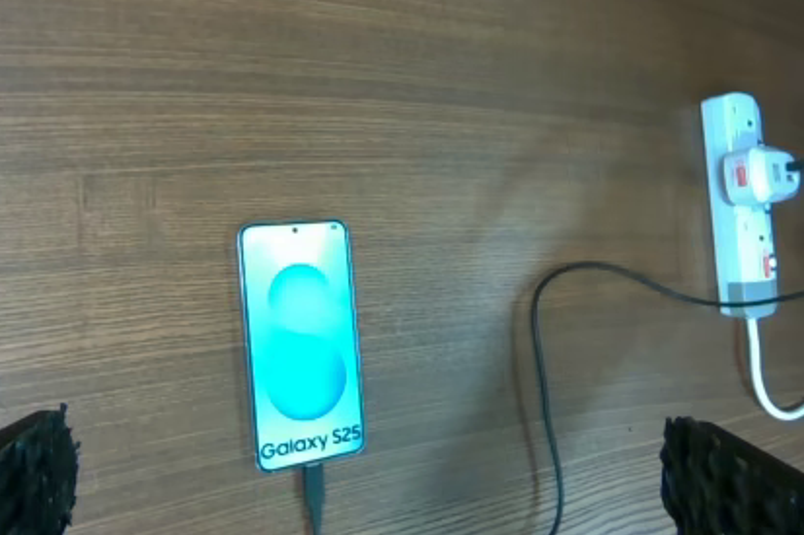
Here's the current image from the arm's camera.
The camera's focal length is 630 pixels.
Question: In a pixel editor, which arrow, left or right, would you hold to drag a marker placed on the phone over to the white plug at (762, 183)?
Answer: Right.

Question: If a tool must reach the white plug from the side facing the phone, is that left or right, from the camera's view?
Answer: Left.

